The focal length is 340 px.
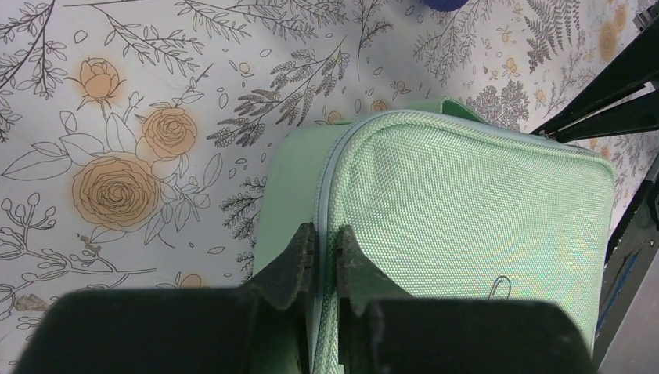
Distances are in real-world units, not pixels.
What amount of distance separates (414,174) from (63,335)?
133mm

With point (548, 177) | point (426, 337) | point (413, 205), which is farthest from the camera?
point (548, 177)

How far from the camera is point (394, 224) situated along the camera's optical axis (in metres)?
0.146

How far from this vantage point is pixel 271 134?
0.692ft

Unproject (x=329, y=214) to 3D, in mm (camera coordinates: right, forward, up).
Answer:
(0, 129, -11)

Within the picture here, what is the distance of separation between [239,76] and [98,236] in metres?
0.115

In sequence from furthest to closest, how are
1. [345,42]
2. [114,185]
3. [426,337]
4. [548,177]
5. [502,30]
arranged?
[502,30]
[345,42]
[548,177]
[114,185]
[426,337]

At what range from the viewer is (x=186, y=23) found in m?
0.181

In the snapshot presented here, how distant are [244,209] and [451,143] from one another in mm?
125

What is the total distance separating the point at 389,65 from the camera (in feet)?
0.820

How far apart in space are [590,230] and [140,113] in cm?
29.1

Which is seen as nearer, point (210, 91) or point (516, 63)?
point (210, 91)

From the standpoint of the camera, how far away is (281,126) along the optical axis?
8.41 inches

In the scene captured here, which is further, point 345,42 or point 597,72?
point 597,72

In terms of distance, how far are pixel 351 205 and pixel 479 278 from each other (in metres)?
0.093

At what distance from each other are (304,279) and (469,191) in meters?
0.114

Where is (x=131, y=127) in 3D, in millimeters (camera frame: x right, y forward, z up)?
(-102, 174, 31)

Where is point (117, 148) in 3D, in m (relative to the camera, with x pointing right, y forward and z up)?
(-0.109, 0.171, 0.020)

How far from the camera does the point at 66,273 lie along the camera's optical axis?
16.6cm

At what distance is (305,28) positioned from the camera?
0.215m

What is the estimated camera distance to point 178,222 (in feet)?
0.622

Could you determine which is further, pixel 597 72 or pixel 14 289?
pixel 597 72

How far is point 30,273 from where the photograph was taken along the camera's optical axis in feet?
0.523
